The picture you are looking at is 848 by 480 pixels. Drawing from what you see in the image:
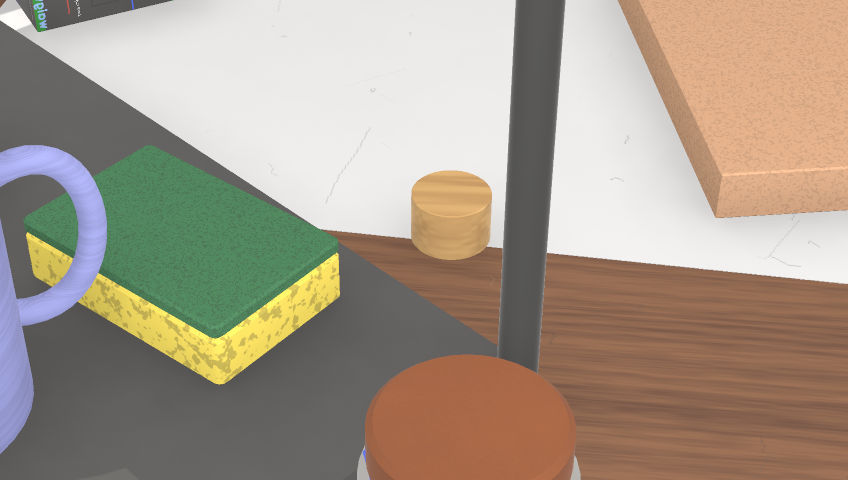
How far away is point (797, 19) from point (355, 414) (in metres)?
0.346

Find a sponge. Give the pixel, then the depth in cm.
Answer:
(192,263), 55.1 cm

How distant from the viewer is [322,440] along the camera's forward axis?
20.46 inches

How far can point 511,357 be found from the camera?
54.4cm

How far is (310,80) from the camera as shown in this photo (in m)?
0.741

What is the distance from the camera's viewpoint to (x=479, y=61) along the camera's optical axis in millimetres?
757

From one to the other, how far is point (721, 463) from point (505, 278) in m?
0.103

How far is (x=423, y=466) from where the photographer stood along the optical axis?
38.0cm

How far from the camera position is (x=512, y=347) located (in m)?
0.541

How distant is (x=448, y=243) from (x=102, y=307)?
0.145m

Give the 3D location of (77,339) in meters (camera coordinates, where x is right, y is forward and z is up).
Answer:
(-0.129, 0.561, -0.037)

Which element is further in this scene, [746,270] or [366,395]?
[746,270]

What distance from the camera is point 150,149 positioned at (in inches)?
24.01

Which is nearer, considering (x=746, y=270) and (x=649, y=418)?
(x=649, y=418)

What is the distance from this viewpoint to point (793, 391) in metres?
0.566

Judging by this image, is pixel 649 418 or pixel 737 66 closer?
pixel 649 418

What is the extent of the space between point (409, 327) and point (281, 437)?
7.3cm

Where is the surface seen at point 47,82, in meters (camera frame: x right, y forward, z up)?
(-0.177, 0.706, 0.074)
